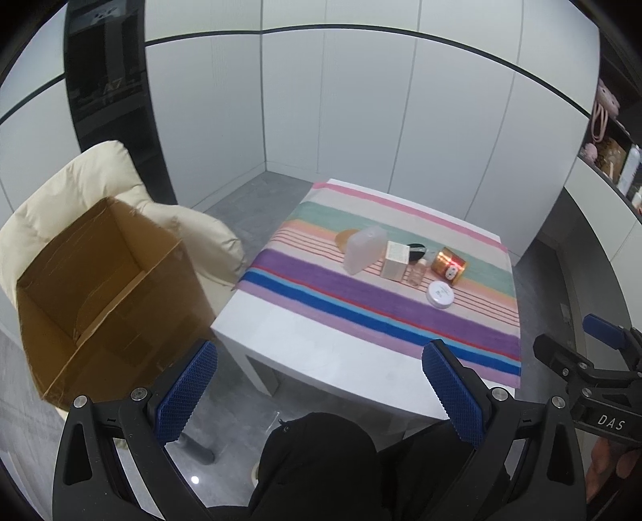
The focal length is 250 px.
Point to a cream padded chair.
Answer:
(80, 176)

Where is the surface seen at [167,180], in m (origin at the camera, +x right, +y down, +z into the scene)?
(-0.758, -0.450, 1.002)

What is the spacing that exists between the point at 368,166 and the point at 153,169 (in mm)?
1142

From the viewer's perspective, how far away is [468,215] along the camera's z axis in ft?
3.79

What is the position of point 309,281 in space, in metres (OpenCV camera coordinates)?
(-0.017, 0.019, 0.444)

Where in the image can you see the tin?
(448,265)

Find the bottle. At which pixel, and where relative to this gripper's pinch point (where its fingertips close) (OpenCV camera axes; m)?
(417, 273), offset (0.191, -0.029, 0.317)

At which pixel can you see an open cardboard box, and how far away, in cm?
[108,289], 40.8 cm

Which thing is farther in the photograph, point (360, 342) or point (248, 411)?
point (248, 411)

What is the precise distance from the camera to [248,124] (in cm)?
129.8

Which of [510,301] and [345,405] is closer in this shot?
[510,301]

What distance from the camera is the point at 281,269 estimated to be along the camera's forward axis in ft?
1.50

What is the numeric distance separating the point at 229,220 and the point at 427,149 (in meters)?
1.12

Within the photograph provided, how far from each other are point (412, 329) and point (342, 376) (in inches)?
5.69

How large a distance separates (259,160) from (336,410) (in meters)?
1.57

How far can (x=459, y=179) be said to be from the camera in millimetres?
1056

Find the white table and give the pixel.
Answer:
[321,353]

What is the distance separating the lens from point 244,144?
1.37 metres

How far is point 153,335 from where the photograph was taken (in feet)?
0.83

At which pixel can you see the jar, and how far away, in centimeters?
[440,295], 41.6 centimeters

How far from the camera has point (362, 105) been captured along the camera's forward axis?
104.9 cm

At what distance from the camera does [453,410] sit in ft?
0.23

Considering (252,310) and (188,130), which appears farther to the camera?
(188,130)
